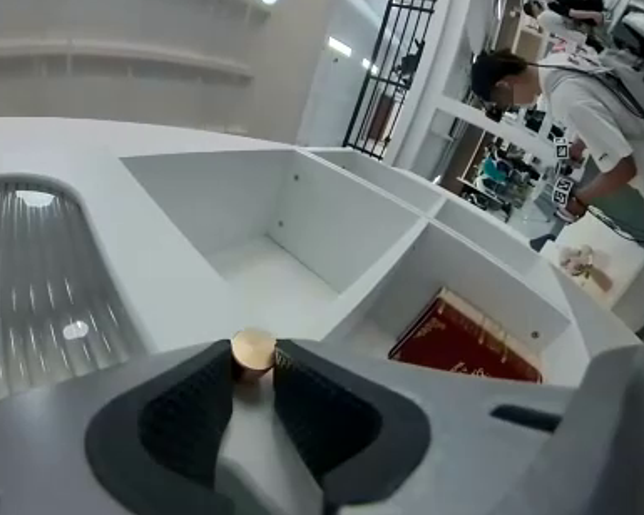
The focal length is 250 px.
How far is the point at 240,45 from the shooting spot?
12.301ft

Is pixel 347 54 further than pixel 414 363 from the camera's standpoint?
Yes

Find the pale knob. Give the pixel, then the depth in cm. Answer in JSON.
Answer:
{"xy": [253, 355], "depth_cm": 11.0}

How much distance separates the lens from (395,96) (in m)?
4.058

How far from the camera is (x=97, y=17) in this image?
1.617 m

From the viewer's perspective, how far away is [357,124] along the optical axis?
15.217 feet

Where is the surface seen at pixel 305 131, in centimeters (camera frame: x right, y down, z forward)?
(-28.0, -286.6, 534.5)

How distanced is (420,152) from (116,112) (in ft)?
16.930

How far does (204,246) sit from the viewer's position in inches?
18.67

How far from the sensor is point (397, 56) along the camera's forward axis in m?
3.845

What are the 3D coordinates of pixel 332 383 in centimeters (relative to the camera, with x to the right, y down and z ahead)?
(0.5, 4.2, 8.4)

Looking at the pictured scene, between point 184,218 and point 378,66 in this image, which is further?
point 378,66

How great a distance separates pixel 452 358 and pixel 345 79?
622.6cm

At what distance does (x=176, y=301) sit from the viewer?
4.79 inches

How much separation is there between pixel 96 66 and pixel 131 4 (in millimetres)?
1135

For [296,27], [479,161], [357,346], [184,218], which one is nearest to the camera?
[184,218]

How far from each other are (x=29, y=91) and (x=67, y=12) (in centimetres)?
128.8

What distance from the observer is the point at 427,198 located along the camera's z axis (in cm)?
68.8
